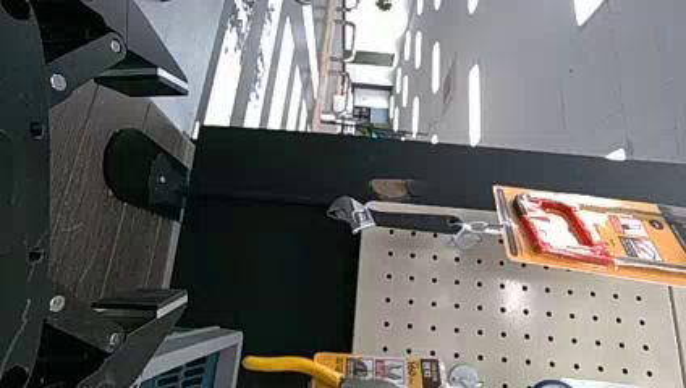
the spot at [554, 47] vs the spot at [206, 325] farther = spot at [554, 47]
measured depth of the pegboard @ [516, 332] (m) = 0.43
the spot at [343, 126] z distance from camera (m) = 4.48
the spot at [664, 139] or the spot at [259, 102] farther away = spot at [259, 102]
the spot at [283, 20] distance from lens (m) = 2.83
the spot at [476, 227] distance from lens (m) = 0.39
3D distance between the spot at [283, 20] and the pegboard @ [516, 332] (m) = 2.96
